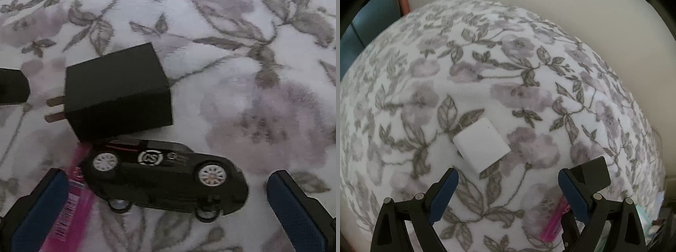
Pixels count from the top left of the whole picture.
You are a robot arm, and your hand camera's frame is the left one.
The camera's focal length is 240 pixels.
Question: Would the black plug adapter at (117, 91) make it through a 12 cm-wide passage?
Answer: yep

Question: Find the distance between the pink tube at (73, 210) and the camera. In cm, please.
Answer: 11 cm

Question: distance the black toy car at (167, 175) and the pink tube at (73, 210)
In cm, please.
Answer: 5 cm

